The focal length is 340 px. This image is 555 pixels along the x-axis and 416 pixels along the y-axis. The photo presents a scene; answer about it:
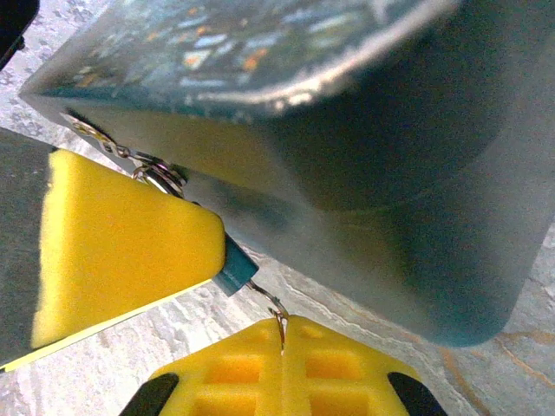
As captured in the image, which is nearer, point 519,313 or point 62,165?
point 62,165

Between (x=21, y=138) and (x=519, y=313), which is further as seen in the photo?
(x=519, y=313)

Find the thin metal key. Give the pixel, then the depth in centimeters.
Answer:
(278, 322), 8.8 centimeters

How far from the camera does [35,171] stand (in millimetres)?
61

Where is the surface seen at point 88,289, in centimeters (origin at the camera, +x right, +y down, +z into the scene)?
(-3.4, 1.5, 6.0)

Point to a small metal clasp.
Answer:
(160,178)

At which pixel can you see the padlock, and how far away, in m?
(234,269), 0.083 m

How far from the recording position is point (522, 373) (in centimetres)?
8.9

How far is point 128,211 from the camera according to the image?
0.219ft

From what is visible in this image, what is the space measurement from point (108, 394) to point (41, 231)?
195 millimetres

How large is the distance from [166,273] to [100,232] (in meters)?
0.016

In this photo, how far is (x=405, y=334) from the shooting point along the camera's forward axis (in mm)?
111

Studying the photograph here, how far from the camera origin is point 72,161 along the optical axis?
0.062 m

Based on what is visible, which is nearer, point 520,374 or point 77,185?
point 77,185

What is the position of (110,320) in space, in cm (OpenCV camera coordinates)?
(-3.2, 2.1, 6.3)

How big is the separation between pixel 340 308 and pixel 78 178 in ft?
0.328

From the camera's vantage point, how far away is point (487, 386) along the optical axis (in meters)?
0.093

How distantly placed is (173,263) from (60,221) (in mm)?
23

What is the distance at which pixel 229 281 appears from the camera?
83mm

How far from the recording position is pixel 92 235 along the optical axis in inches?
2.44
